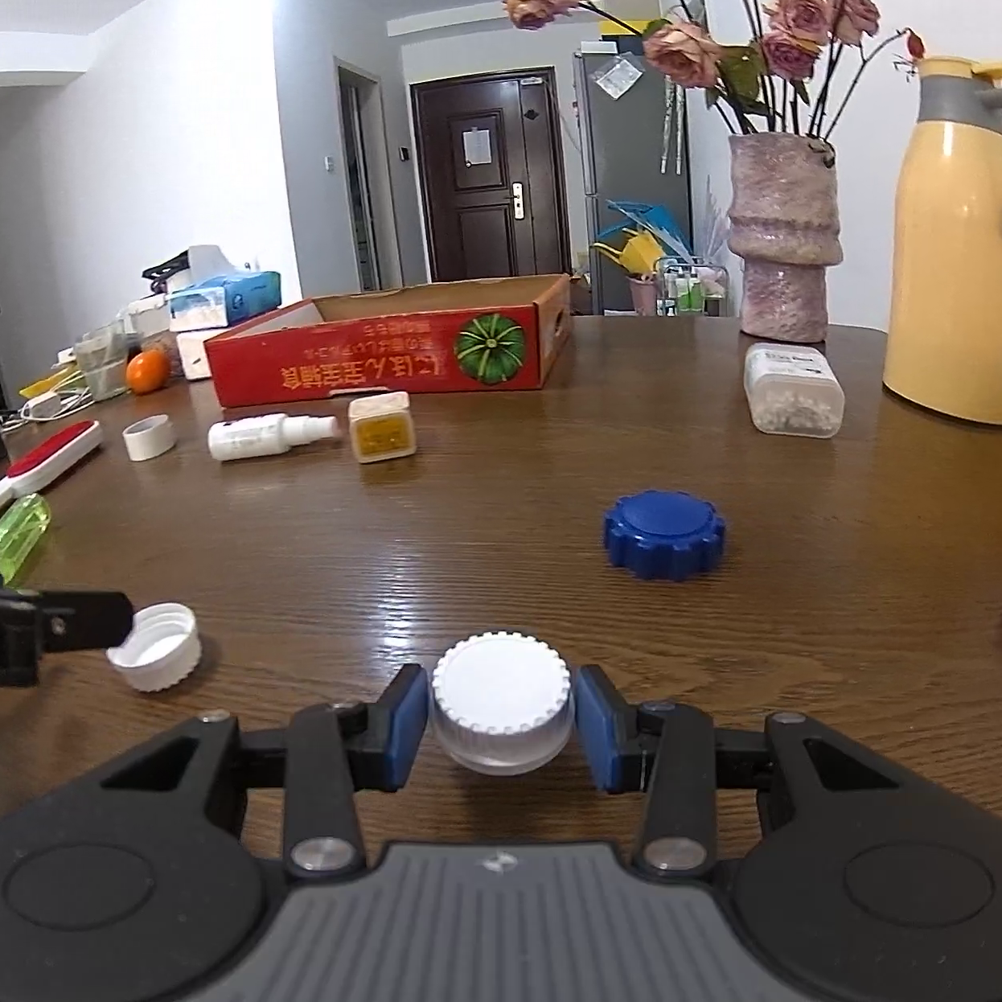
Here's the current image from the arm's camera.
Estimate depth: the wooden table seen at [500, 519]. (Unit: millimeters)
302 mm
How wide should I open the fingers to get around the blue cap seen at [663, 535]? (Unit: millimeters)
53 mm
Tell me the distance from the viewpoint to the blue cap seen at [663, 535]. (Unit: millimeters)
244 mm
